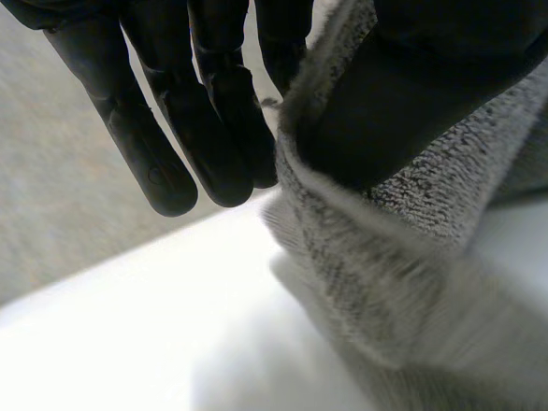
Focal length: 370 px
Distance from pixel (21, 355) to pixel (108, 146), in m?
0.34 metres
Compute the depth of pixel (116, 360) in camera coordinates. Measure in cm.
Maybe 28 centimetres.
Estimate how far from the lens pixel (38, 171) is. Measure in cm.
Its depth is about 58 centimetres.
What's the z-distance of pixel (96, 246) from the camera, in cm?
Roughly 62 centimetres from the viewpoint.
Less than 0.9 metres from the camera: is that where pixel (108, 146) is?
yes
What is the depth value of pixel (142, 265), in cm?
51 centimetres or so.
